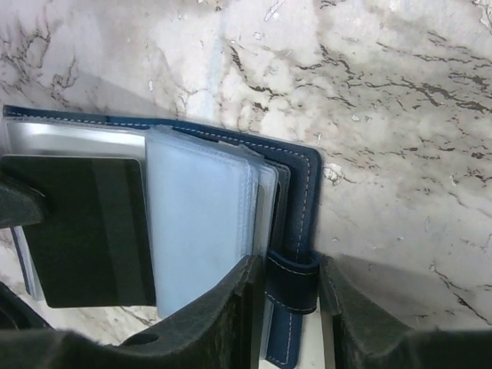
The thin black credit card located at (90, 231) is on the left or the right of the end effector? left
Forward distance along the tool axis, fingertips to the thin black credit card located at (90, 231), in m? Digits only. 0.026
